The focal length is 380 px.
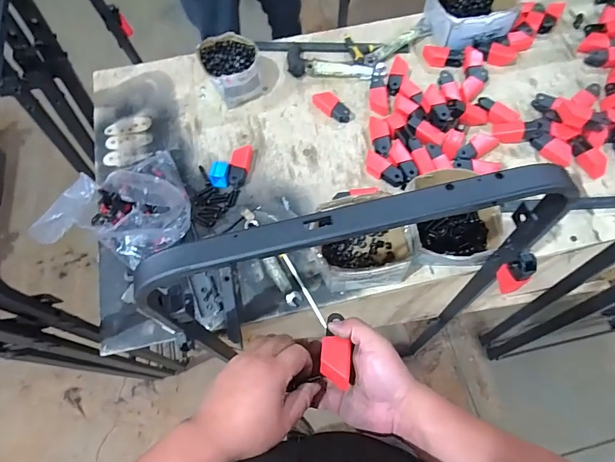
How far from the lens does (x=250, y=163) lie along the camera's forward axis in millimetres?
773

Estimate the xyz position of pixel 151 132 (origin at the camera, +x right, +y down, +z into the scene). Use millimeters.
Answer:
(-334, -210, 817)

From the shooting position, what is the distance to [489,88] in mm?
863

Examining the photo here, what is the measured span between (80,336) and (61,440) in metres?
1.112

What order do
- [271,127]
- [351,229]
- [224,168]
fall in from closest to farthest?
[351,229] < [224,168] < [271,127]

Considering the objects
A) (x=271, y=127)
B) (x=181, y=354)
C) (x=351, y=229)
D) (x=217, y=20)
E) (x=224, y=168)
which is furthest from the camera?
(x=181, y=354)

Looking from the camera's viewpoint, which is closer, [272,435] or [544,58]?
[272,435]

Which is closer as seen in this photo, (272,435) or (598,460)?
(272,435)

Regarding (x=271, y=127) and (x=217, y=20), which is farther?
(x=217, y=20)

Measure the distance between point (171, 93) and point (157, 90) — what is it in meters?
0.032

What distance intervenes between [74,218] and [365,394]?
0.522 m

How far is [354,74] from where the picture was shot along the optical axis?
0.856 metres

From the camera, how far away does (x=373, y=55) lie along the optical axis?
865 millimetres

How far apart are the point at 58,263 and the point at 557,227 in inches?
67.51

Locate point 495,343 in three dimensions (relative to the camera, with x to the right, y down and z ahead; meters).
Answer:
(0.645, 0.384, 1.310)

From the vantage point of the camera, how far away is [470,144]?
2.536ft

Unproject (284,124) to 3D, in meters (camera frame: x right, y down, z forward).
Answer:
(-0.050, -0.226, 0.816)

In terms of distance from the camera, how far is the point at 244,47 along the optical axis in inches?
32.09

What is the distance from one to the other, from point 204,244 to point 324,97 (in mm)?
550

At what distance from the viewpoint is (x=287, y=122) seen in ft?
2.683

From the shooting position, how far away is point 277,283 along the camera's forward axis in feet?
2.177

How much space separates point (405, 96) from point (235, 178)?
0.399 m

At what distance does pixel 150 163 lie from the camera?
2.450ft
